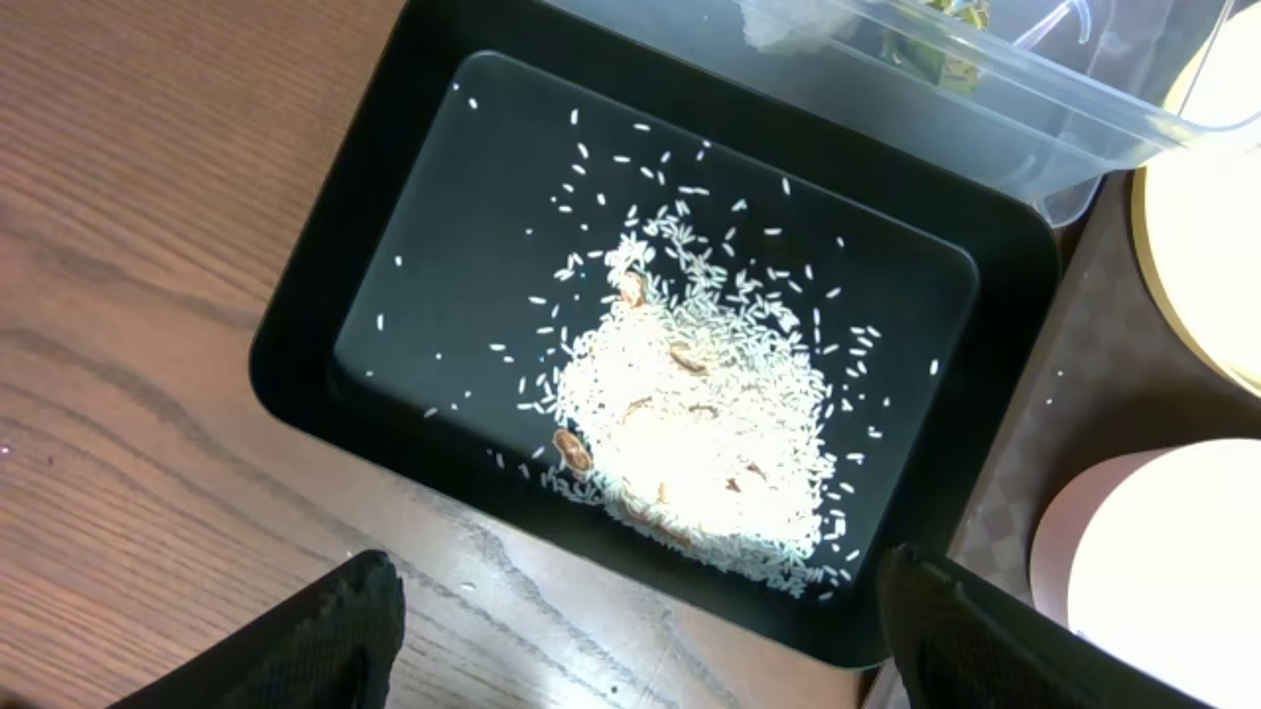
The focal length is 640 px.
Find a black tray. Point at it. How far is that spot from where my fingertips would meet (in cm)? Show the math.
Where the fingertips would meet: at (628, 582), depth ≈ 9.5 cm
Black tray: at (942, 268), depth ≈ 27.7 cm
Forward = object depth - fingertip depth = 27.7 - 9.5 = 18.2 cm
Right of the fingertips ≈ 13.4 cm
Down from the fingertips ≈ -7.2 cm
Total distance = sqrt(forward^2 + right^2 + down^2) = sqrt(18.2^2 + 13.4^2 + (-7.2)^2) = 23.7 cm
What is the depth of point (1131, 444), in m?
0.273
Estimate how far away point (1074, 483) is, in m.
0.264
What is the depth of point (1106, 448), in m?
0.273
